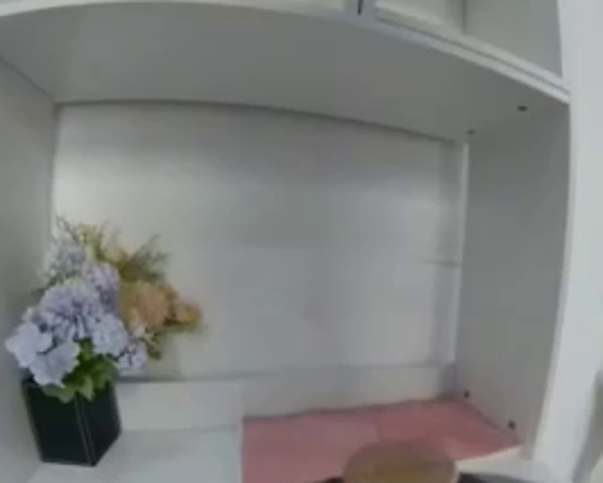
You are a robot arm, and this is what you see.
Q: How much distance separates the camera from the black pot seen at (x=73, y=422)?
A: 0.368 metres from the camera.
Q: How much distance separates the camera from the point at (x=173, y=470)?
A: 0.376 metres from the camera.
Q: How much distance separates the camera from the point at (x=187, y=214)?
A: 0.522 metres from the camera.
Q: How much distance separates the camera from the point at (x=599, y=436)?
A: 0.660 metres from the camera.
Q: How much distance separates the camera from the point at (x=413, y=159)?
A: 0.573 metres from the camera.
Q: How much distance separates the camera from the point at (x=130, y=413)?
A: 0.475 metres from the camera.
